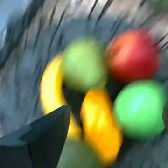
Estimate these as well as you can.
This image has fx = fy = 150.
Would the pear at <83, 63> remain out ahead of the end effector after it moves 6 centimeters forward? True or false? true
Q: in the gripper's frame, how should the end effector translate to align with the pear at <83, 63>? Round it. left 4 centimeters, then up 1 centimeter
For the yellow banana at <48, 91>, what's the left/right correction for the gripper? Round it. left 10 centimeters
